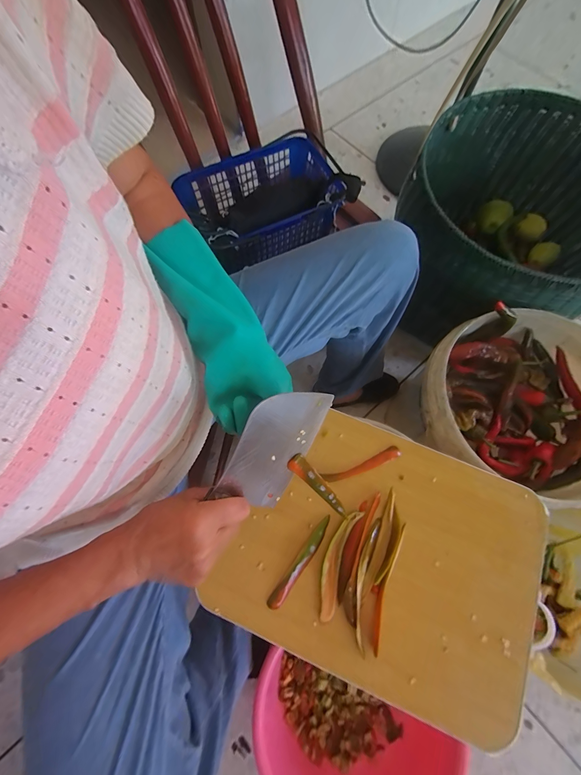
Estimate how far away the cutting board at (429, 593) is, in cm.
38.1
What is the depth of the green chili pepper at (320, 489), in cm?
33.1
